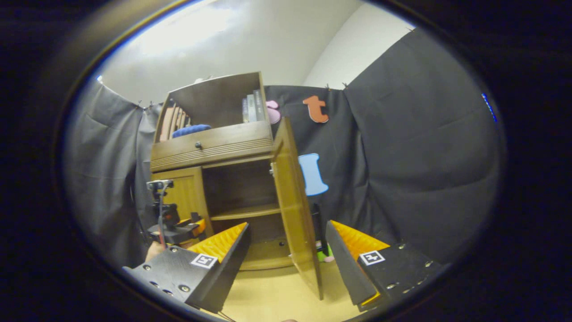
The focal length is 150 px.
I'd like to know the distance between the wooden shoe cabinet at (x=214, y=143) and the blue cloth at (x=191, y=130). Say it as you would aloud. Answer: One hundred fifty millimetres.
The blue cloth at (x=191, y=130): more than 1000 millimetres from the lens or not? Write 1 for yes and 0 for no. Answer: 0
Along the camera's viewing axis, how much farther is pixel (x=365, y=171) than the wooden shoe cabinet at (x=214, y=143)? Say it as you would aloud. Answer: Five hundred five millimetres.
